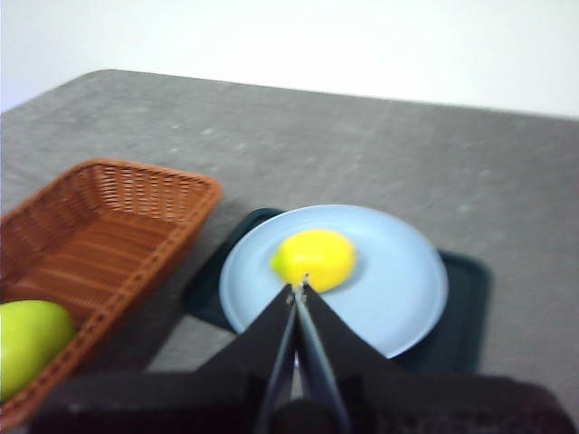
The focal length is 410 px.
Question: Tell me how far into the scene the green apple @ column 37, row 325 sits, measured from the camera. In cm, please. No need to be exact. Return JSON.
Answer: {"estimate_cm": 29}

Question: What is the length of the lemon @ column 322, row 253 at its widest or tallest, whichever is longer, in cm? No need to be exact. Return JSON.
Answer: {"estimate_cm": 7}

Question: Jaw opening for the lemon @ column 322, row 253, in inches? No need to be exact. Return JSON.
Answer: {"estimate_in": 2}

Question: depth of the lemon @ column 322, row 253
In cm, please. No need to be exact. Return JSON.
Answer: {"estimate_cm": 35}

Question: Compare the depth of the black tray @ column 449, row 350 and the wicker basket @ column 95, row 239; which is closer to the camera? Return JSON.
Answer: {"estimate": "black tray"}

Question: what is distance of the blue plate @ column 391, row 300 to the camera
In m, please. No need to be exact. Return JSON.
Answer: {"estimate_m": 0.36}

